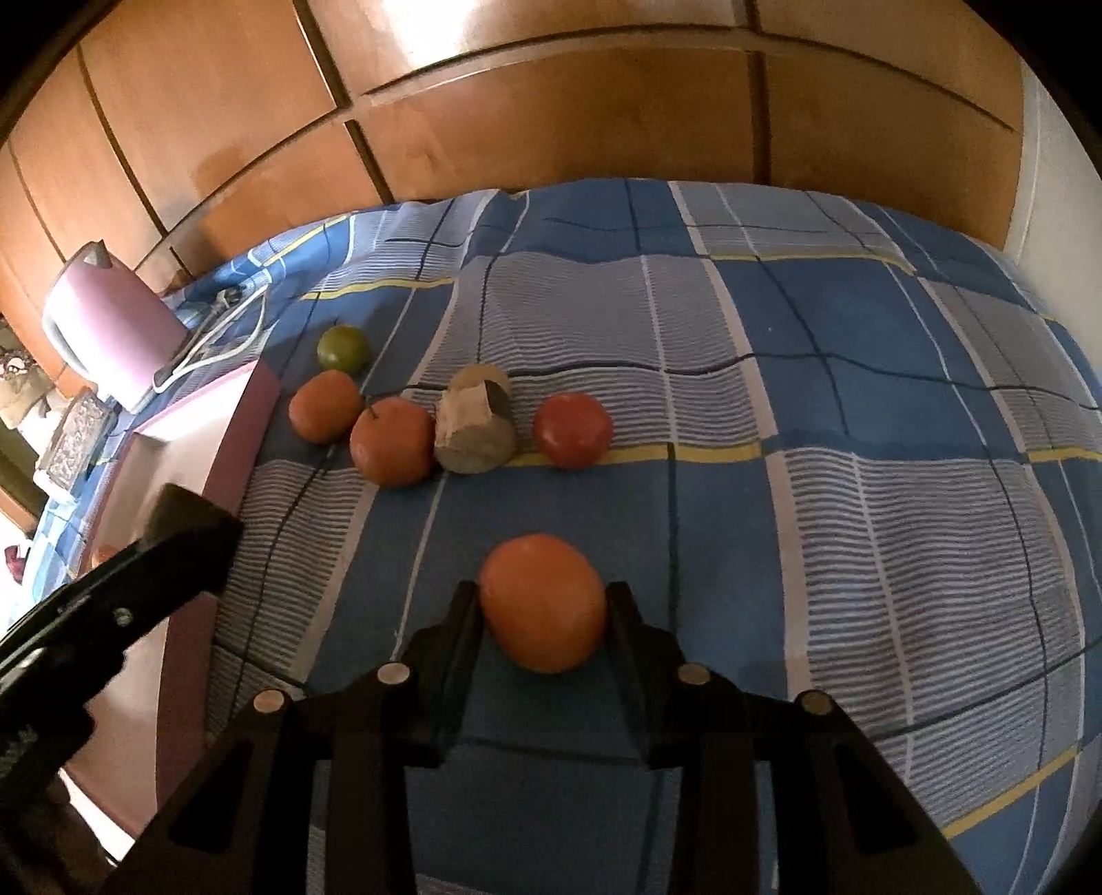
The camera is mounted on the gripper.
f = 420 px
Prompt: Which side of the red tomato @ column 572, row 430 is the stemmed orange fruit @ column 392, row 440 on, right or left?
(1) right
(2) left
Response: 2

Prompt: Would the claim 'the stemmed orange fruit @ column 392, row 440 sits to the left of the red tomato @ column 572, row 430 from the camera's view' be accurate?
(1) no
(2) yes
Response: 2

